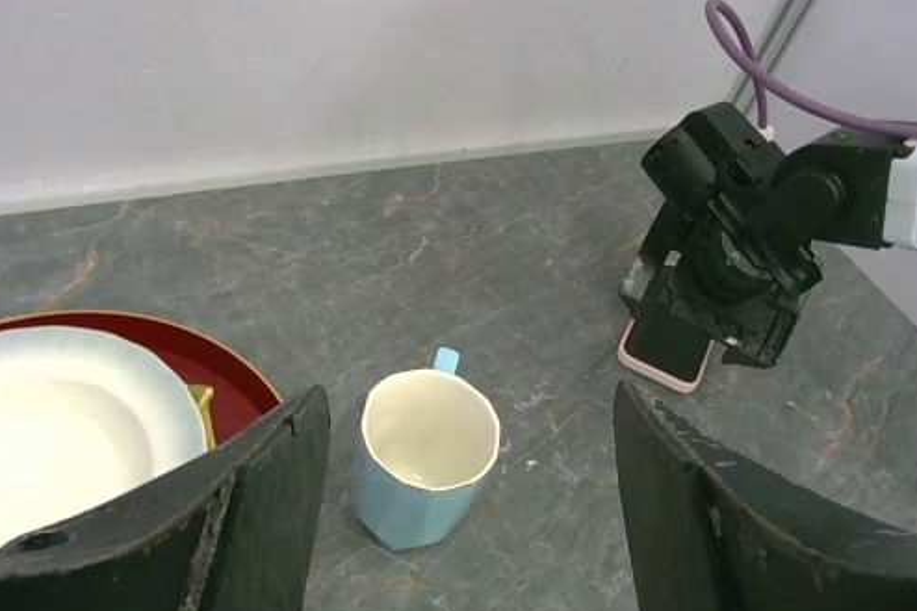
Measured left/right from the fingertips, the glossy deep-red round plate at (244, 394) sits 0.170 meters left.
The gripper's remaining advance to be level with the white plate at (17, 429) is 0.137 meters.
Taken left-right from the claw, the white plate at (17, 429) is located 0.271 meters left.
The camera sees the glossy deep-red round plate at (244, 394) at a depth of 0.529 meters.
